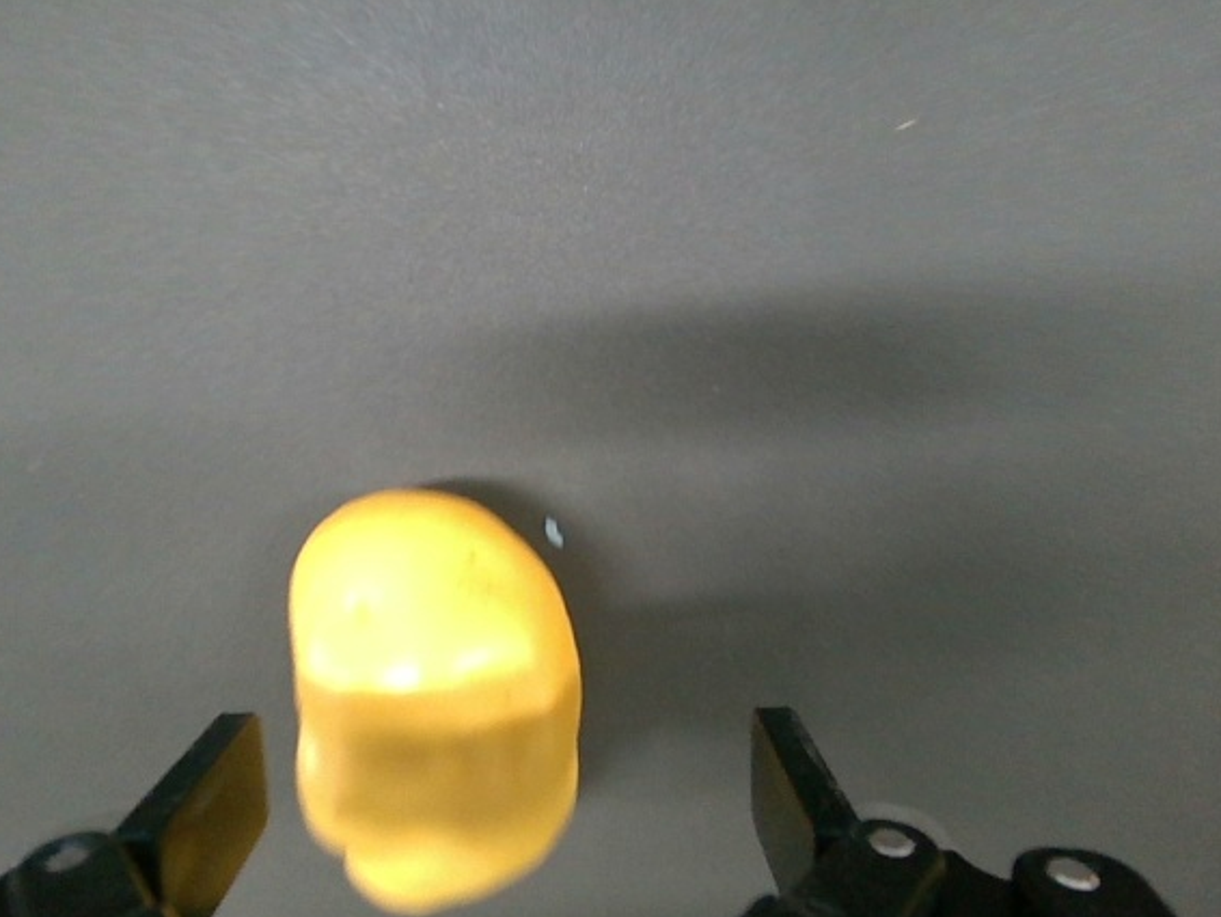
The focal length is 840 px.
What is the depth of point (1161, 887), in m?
0.208
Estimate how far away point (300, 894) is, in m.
0.222
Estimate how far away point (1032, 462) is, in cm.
18.4
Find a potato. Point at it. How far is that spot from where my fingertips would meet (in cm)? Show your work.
Where the fingertips would meet: pixel (510, 765), depth ~ 16.4 cm
Potato: pixel (432, 702), depth ~ 16.3 cm
Ahead = object depth - fingertip depth = 16.3 - 16.4 = -0.1 cm
Right of the fingertips ~ -1.5 cm
Down from the fingertips ~ -1.3 cm
Distance = sqrt(ahead**2 + right**2 + down**2) = sqrt((-0.1)**2 + (-1.5)**2 + (-1.3)**2) = 2.0 cm
